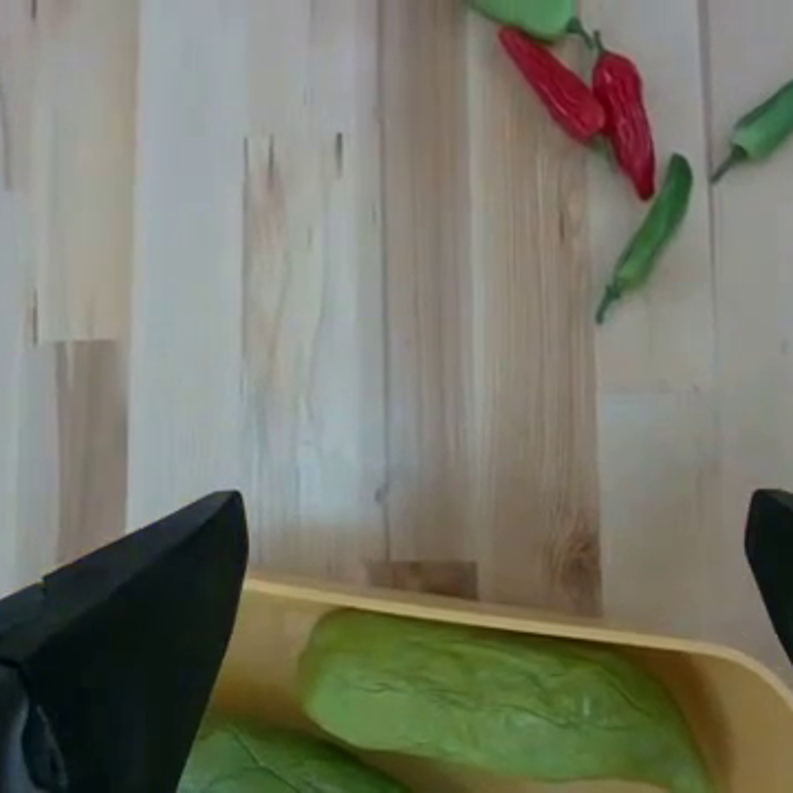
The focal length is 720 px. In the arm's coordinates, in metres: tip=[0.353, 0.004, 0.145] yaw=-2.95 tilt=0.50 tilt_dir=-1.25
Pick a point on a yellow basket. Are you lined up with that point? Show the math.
Yellow basket: pixel (723, 692)
Spot straight below the gripper: (492, 516)
Gap right in the image ≈ 0.068 m
Gap up in the image ≈ -0.051 m
Image right, in the arm's axes = (cos(yaw), sin(yaw)) = (cos(-2.95), sin(-2.95)) = (-0.982, -0.190)
Image up, in the arm's axes = (-sin(yaw), cos(yaw)) = (0.190, -0.982)
Move = gap right × image right + gap up × image up = 0.068 × (-0.982, -0.190) + (-0.051) × (0.190, -0.982) = (-0.076, 0.037) m
New position = tip + move = (0.353, 0.004) + (-0.076, 0.037) = (0.277, 0.041) m
Length of the move = √((-0.076)² + 0.037²) = 0.085 m
Lined up (within 0.02 m)? 0.085 ≥ 0.02, so no
